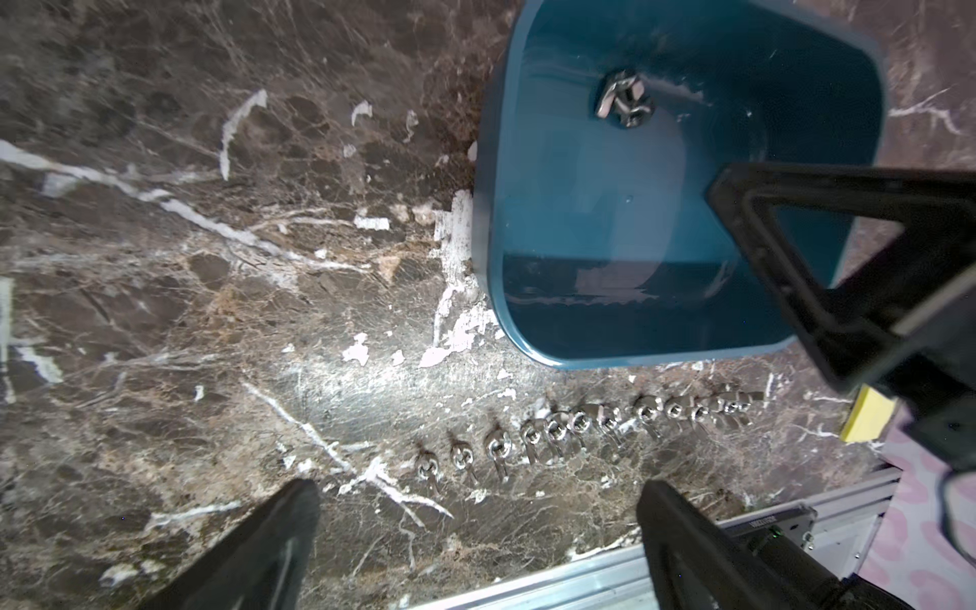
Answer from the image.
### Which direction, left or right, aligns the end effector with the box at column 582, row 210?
right

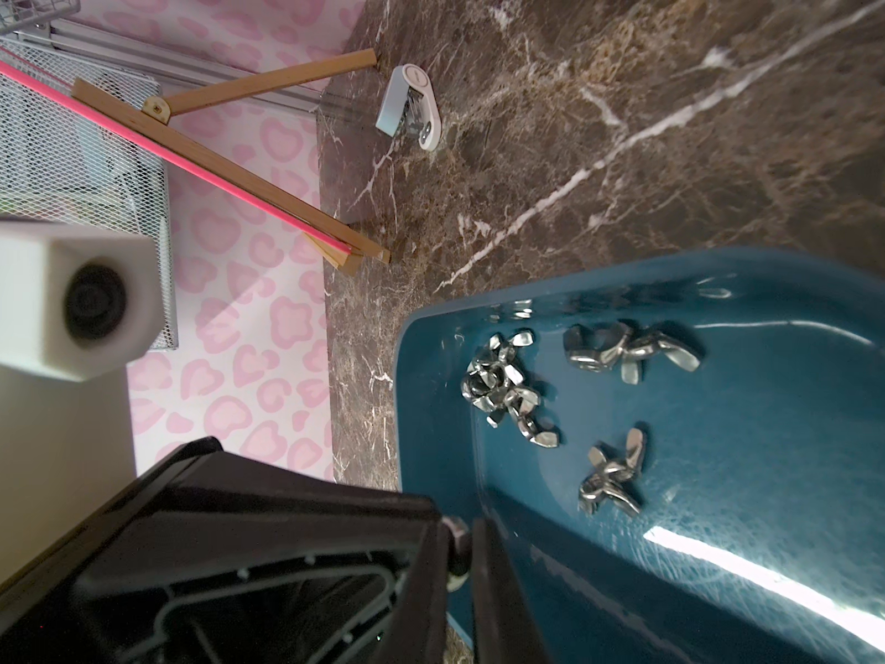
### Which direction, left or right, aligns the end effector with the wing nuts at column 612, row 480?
right

